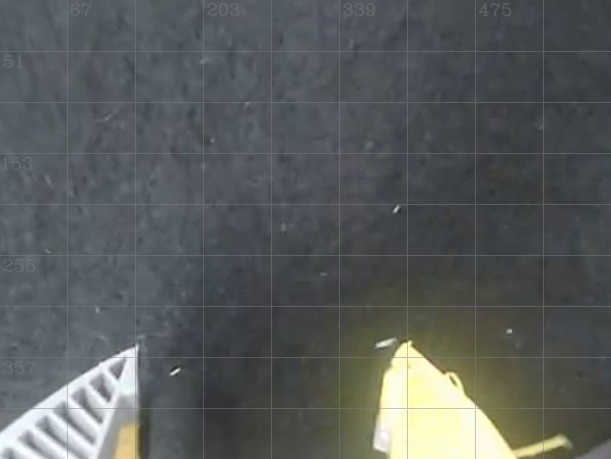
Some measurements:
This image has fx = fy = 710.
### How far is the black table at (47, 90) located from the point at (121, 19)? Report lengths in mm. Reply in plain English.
From the black table at (47, 90) to the point at (121, 19) it is 19 mm.

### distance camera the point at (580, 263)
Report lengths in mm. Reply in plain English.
The point at (580, 263) has a depth from the camera of 141 mm.

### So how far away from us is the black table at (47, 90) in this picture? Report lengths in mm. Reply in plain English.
Along the camera's viewing axis, the black table at (47, 90) is 131 mm out.

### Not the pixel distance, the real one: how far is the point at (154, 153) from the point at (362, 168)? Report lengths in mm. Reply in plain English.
The actual distance between the point at (154, 153) and the point at (362, 168) is close to 39 mm.

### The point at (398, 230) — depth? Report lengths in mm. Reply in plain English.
The camera sees the point at (398, 230) at a depth of 138 mm.

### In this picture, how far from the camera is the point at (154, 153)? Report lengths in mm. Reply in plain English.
From where the picture was taken, the point at (154, 153) is about 133 mm away.

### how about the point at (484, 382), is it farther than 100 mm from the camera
yes

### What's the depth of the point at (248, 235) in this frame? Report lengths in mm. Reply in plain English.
Looking through the camera, the point at (248, 235) is about 134 mm away.

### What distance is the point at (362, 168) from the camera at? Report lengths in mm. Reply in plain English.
From the lens, the point at (362, 168) is about 137 mm away.

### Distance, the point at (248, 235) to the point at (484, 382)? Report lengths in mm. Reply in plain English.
As the crow flies, the point at (248, 235) to the point at (484, 382) is 52 mm.

